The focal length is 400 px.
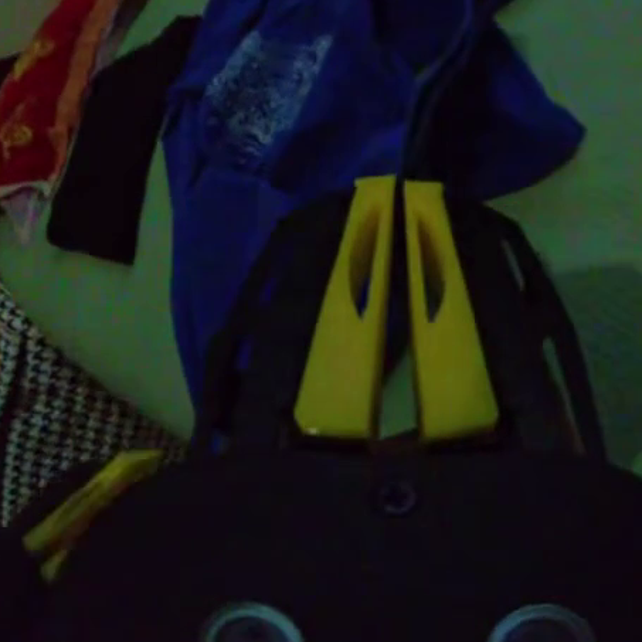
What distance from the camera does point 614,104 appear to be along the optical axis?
327 millimetres

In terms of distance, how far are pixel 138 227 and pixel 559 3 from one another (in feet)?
3.12

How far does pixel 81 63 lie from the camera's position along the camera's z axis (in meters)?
1.19

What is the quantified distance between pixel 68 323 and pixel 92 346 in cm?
20.0

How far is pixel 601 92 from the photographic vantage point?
33.5 centimetres

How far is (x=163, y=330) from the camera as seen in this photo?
787 millimetres

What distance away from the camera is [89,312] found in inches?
38.97

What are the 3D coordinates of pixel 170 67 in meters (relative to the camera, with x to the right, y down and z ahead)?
(-0.423, -0.613, 0.871)

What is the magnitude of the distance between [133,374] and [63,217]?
57.5 centimetres

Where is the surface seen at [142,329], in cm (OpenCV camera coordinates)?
(-37.9, 3.4, 83.9)

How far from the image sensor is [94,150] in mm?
1007

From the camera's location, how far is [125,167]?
0.91 m

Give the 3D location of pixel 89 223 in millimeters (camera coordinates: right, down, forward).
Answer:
(-622, -215, 973)

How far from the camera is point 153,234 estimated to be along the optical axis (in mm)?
842

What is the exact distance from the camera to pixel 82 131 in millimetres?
1077
